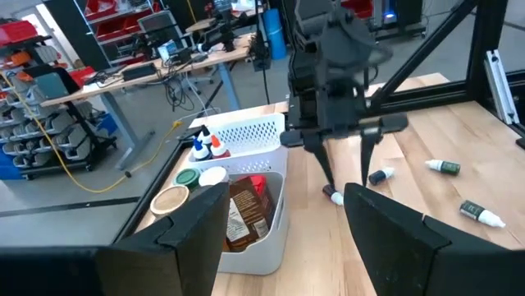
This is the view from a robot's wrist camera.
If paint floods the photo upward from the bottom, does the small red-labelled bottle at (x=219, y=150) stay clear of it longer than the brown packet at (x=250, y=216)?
yes
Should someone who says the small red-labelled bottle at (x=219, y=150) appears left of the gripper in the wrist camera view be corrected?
no
